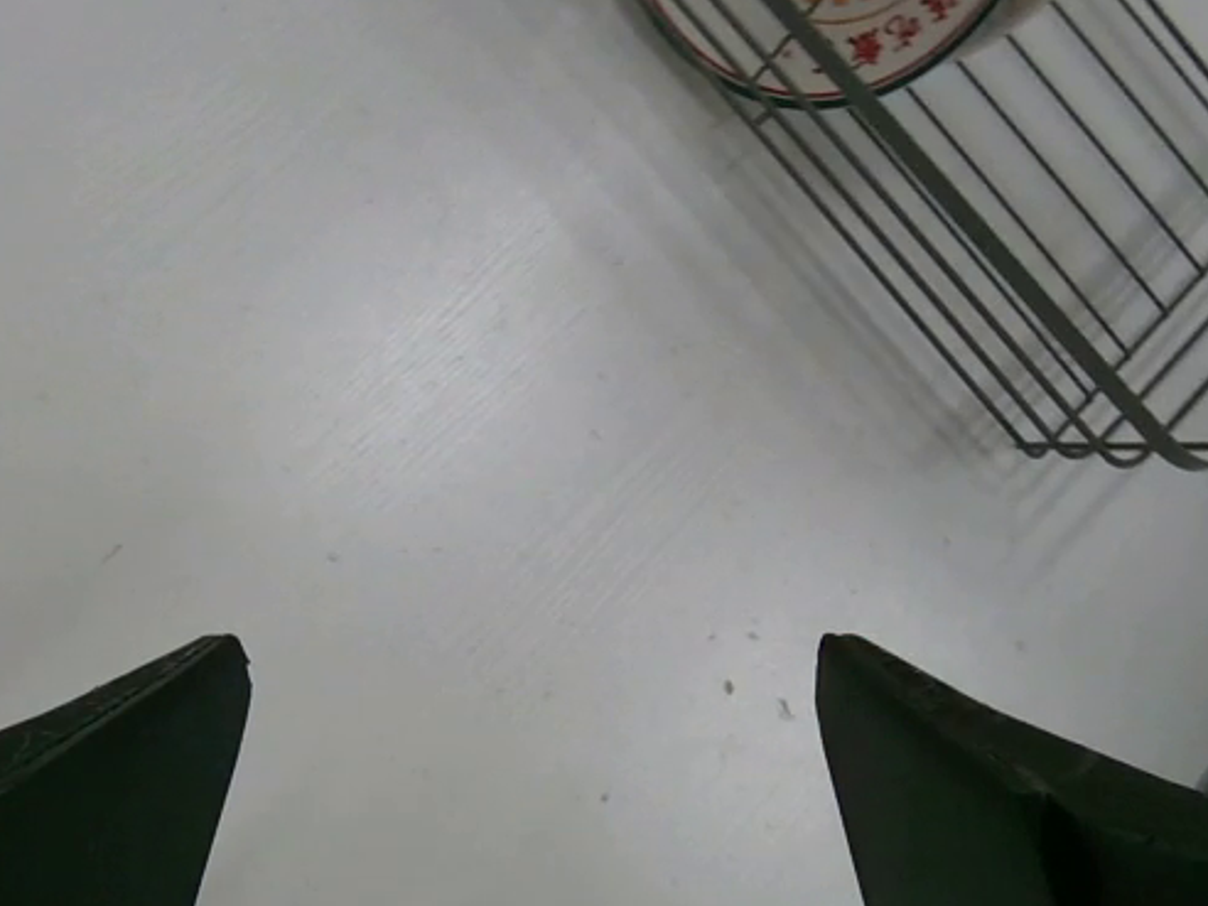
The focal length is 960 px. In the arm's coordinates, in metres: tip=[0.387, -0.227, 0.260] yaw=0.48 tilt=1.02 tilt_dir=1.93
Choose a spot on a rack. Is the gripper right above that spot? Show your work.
Rack: at (1091, 207)
Where the gripper would land: (435, 660)
Offset right in the image ~ 0.312 m
Offset up in the image ~ 0.213 m
Image right, in the arm's axes = (cos(yaw), sin(yaw)) = (cos(0.48), sin(0.48)) = (0.887, 0.462)
Image up, in the arm's axes = (-sin(yaw), cos(yaw)) = (-0.462, 0.887)
Move = offset right * image right + offset up * image up = 0.312 * (0.887, 0.462) + 0.213 * (-0.462, 0.887) = (0.178, 0.333) m
New position = tip + move = (0.387, -0.227) + (0.178, 0.333) = (0.565, 0.106) m
Distance to move = sqrt(0.178**2 + 0.333**2) = 0.378 m
Lined up (within 0.02 m)? 0.378 >= 0.02, so no
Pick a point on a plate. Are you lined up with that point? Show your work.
Plate: at (902, 11)
Where the gripper would land: (435, 660)
Offset right in the image ~ 0.166 m
Offset up in the image ~ 0.238 m
Image right, in the arm's axes = (cos(yaw), sin(yaw)) = (cos(0.48), sin(0.48)) = (0.887, 0.462)
Image up, in the arm's axes = (-sin(yaw), cos(yaw)) = (-0.462, 0.887)
Move = offset right * image right + offset up * image up = 0.166 * (0.887, 0.462) + 0.238 * (-0.462, 0.887) = (0.037, 0.288) m
New position = tip + move = (0.387, -0.227) + (0.037, 0.288) = (0.424, 0.061) m
Distance to move = sqrt(0.037**2 + 0.288**2) = 0.290 m
Lined up (within 0.02 m)? 0.290 >= 0.02, so no
